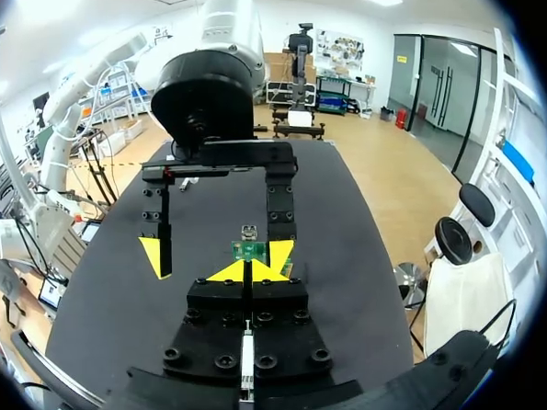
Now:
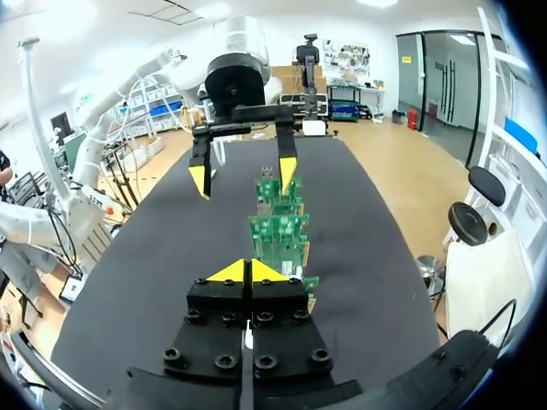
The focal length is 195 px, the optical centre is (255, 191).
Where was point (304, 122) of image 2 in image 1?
[290, 112]
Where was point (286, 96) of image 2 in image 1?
[273, 83]
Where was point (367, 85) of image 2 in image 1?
[358, 79]
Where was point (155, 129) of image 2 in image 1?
[137, 110]
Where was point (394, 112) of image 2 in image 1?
[383, 109]
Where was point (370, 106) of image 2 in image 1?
[359, 100]
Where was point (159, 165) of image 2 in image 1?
[138, 150]
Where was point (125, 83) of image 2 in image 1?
[93, 71]
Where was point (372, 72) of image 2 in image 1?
[365, 67]
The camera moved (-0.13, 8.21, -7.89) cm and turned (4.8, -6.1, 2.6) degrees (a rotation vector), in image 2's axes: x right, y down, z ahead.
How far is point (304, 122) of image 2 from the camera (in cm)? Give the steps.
Same point in image 1: (290, 112)
Lens distortion: too large to triangulate
Depth by eye ≈ 247.8 cm
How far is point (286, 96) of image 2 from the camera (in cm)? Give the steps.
Same point in image 1: (273, 83)
Lens distortion: too large to triangulate
Depth by eye ≈ 344.4 cm
